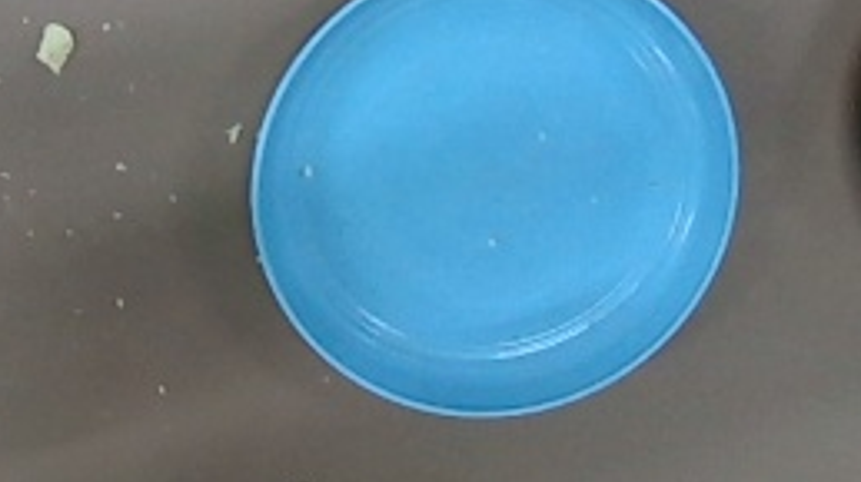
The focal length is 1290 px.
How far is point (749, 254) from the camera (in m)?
0.557
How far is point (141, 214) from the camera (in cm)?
54.2
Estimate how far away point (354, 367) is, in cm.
54.0
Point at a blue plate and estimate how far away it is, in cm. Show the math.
Position in the image: (493, 161)
Edges: (254, 182), (736, 182)
Size in the image = 736 - 254 = 482 px
Actual size ≈ 19.8 cm
Depth = focal length * actual size / size in the image = 1290 * 19.8 / 482 = 53.0 cm
